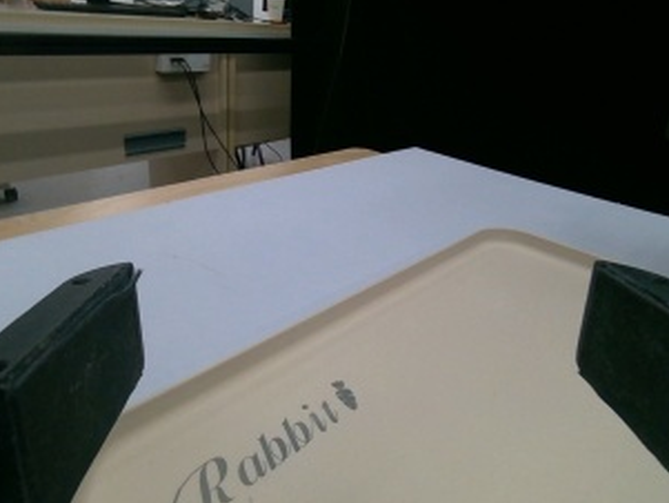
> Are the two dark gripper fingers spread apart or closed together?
The two gripper fingers are spread wide apart.
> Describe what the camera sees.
A cream tray with dark printed lettering lies on a pale sheet covering a table, with a dark gripper finger on each side of the view. Behind the table are a beige wall with hanging cables, part of a shelf or desk with items on it, and a large black area on the right.
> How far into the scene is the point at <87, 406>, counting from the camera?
Close to 73 millimeters.
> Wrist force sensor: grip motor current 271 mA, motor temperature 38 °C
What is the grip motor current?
The grip motor current is 271 mA.
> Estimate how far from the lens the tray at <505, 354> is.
I'd say 275 millimeters.
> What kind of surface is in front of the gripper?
A table covered with a pale bluish-white sheet
